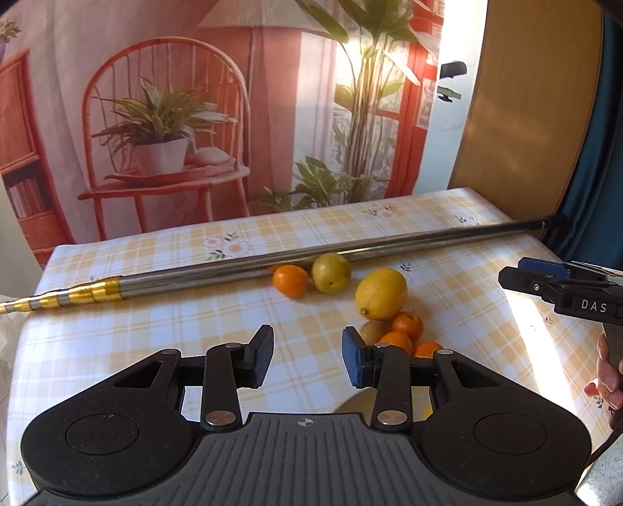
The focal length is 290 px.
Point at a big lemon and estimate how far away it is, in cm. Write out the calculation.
Pixel: (381, 292)
Edges: (355, 293), (407, 293)
Size in the image = 407 - 355 = 52 px
Real size ≈ 5.6 cm
Distance from the camera = focal length × real size / size in the image = 290 × 5.6 / 52 = 31.2 cm
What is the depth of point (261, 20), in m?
0.45
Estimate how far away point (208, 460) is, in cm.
4.5
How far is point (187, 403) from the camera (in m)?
0.23
